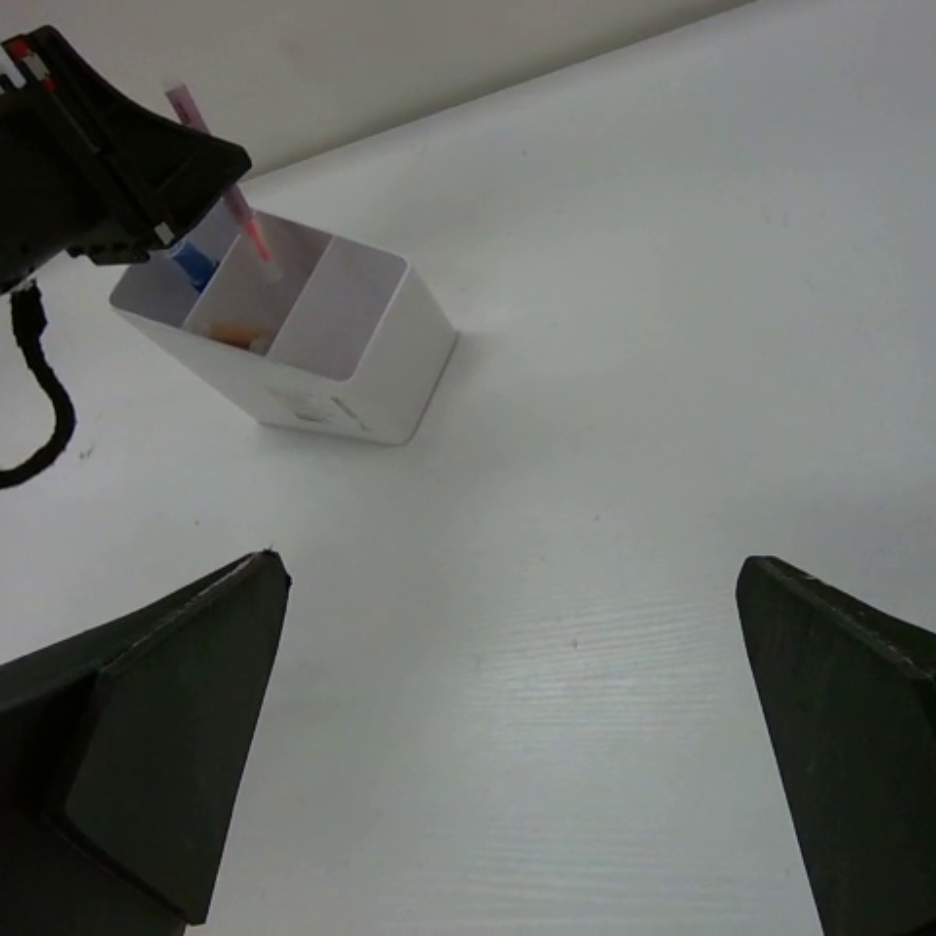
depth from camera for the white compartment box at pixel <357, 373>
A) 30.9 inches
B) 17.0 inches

B

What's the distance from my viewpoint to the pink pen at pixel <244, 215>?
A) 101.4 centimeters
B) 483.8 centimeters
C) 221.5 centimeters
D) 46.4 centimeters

D

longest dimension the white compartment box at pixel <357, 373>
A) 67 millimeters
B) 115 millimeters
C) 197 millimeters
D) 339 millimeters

C

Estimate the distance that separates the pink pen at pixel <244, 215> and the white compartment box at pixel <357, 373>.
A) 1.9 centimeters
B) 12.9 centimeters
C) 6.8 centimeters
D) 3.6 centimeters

B

